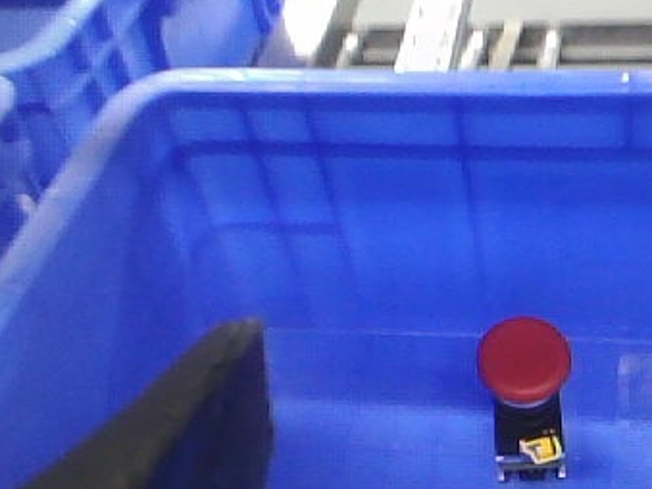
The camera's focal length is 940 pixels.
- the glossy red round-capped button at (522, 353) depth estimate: 15 in
